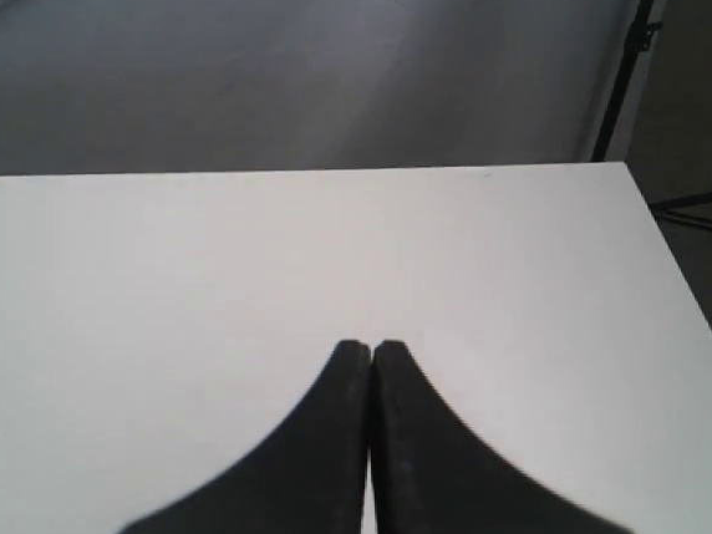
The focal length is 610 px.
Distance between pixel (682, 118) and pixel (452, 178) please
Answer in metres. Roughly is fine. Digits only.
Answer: 1.77
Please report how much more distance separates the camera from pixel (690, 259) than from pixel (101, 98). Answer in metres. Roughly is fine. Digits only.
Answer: 0.53
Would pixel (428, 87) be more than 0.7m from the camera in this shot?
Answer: Yep.
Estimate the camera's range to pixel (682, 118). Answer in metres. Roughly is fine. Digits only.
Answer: 2.04
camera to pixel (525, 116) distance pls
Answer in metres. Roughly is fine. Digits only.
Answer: 1.11
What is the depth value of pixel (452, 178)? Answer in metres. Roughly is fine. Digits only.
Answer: 0.62
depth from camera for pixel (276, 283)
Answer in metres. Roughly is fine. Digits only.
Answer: 0.53
